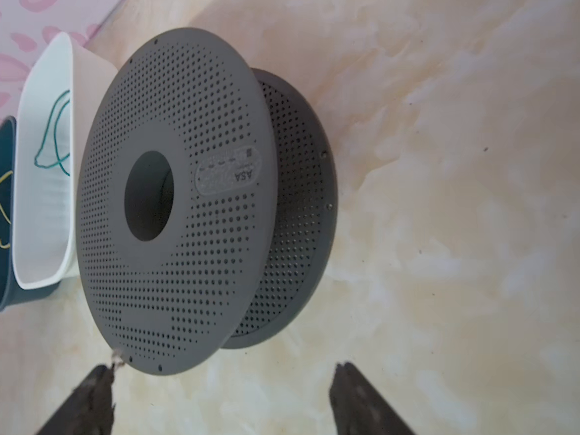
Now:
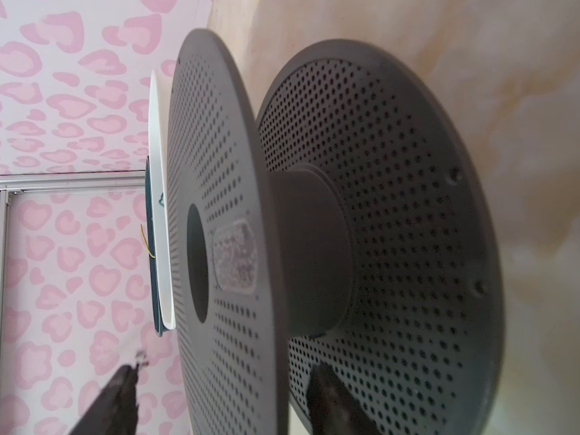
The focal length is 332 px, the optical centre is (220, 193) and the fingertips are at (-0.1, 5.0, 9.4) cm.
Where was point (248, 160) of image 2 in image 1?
[268, 112]
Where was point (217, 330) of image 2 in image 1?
[192, 226]
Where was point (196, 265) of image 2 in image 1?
[133, 203]
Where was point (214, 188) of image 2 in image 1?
[208, 132]
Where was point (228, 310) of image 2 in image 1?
[214, 206]
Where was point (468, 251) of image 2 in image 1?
[326, 190]
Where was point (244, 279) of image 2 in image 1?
[242, 179]
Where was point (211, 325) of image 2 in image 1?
[179, 228]
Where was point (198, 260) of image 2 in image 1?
[135, 198]
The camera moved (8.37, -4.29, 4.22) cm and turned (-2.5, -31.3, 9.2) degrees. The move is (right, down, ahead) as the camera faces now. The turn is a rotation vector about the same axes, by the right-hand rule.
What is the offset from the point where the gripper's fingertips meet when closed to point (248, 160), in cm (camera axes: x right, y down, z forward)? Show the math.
In image 1: (268, 112)
Lens distortion: small
Corrected for the turn = (268, 112) rotated by (2.5, 31.3, -9.2) degrees = (474, 46)
Parallax in x = 474 − 248 = 226 px
Pixels from centre = 474 − 220 = 254 px
Depth = (focal length × move right − pixels from centre × move ahead) ÷ parallax = (332 × 8.37 − 254 × 4.22) ÷ 226 = (2778.84 − 1071.88) ÷ 226 = 1706.96 ÷ 226 = 7.6 cm
Right of the camera = (x − centre x) × depth ÷ focal length = (248 − 220) × 7.6 ÷ 332 = 0.6 cm
Down from the camera = (y − centre y) × depth ÷ focal length = (160 − 193) × 7.6 ÷ 332 = -0.8 cm
Offset = (right, down, depth) − fingertips = (0.6, -0.8, 7.6) − (-0.1, 5.0, 9.4) = (0.7, -5.8, -1.8) cm
Between the fingers? no
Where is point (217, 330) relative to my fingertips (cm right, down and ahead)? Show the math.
In image 1: (192, 226)
Lens distortion: small
Corrected for the turn = (192, 226) rotated by (2.5, 31.3, -9.2) degrees = (390, 203)
Parallax in x = 390 − 217 = 173 px
Pixels from centre = 390 − 220 = 170 px
Depth = (focal length × move right − pixels from centre × move ahead) ÷ parallax = (332 × 8.37 − 170 × 4.22) ÷ 173 = (2778.84 − 717.4) ÷ 173 = 2061.44 ÷ 173 = 11.9 cm
Right of the camera ≈ -0.1 cm
Down from the camera ≈ 4.6 cm
Offset = (right, down, depth) − fingertips = (-0.1, 4.6, 11.9) − (-0.1, 5.0, 9.4) = (0.0, -0.4, 2.5) cm
Between the fingers? no
